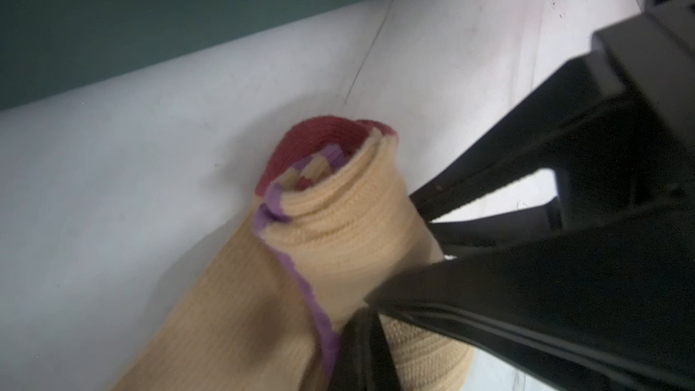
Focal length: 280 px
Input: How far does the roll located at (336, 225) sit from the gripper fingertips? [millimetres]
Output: 45 millimetres
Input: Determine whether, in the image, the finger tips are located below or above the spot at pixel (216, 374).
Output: above
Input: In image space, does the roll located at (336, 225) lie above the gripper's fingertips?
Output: yes
